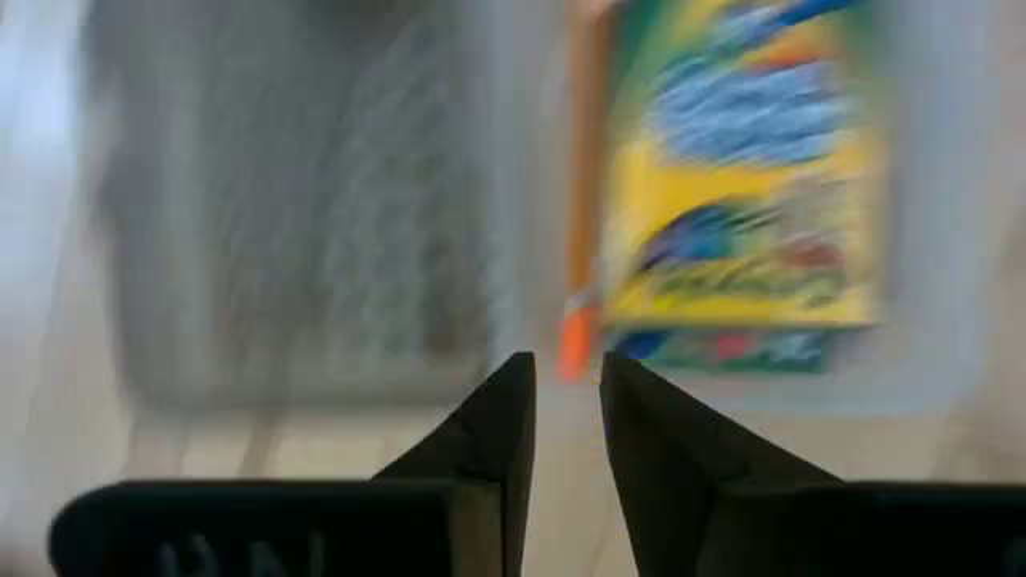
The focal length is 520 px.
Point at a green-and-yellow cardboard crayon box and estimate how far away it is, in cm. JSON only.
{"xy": [751, 177], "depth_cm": 18.3}
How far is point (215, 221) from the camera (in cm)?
23.2
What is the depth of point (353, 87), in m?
0.216
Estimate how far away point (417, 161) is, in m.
0.210
